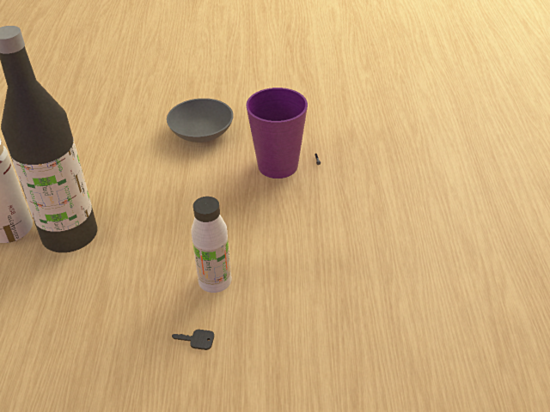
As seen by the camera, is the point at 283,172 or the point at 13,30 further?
the point at 283,172

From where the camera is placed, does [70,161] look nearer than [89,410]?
No

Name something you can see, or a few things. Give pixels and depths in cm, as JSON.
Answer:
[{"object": "key", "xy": [198, 339], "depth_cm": 78.1}, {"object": "bowl", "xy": [199, 119], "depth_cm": 110.3}]

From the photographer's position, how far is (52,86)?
1.19 meters

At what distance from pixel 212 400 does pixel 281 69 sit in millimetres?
681

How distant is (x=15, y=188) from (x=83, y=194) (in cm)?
9.0

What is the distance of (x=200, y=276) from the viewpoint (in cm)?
82.6

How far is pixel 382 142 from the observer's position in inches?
41.64

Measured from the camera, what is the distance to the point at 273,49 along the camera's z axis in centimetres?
127.6

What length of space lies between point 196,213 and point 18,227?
0.941 ft

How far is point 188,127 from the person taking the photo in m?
1.09

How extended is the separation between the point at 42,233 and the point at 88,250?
0.06 metres

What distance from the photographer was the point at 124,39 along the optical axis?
1.31 metres

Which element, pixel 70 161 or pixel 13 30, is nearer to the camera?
pixel 13 30

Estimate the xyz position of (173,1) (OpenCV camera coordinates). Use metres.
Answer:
(-0.217, -0.436, 1.433)

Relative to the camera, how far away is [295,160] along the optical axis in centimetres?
98.5

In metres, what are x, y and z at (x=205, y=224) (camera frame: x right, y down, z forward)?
(-0.079, 0.021, 0.767)

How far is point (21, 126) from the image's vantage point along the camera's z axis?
2.497 ft
